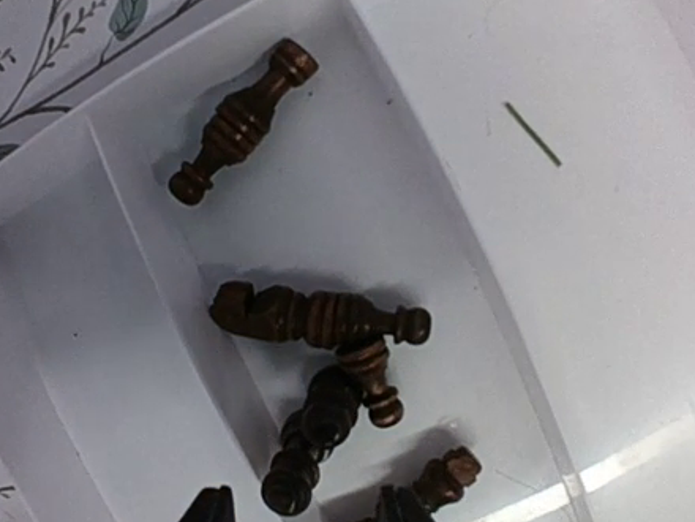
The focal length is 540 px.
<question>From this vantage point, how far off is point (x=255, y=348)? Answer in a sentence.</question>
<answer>Along the camera's viewing axis, point (x=255, y=348) is 6.6 inches out.</answer>
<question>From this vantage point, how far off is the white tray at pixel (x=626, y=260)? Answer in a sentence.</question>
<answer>Along the camera's viewing axis, the white tray at pixel (x=626, y=260) is 6.2 inches out.</answer>
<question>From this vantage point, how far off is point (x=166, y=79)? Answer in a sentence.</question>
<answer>Along the camera's viewing axis, point (x=166, y=79) is 5.6 inches out.</answer>
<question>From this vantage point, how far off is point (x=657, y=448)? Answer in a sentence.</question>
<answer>Along the camera's viewing axis, point (x=657, y=448) is 6.3 inches out.</answer>
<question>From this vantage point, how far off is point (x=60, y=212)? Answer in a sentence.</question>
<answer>Along the camera's viewing axis, point (x=60, y=212) is 6.7 inches out.</answer>
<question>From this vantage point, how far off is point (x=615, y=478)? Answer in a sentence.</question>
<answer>Along the camera's viewing axis, point (x=615, y=478) is 6.4 inches out.</answer>
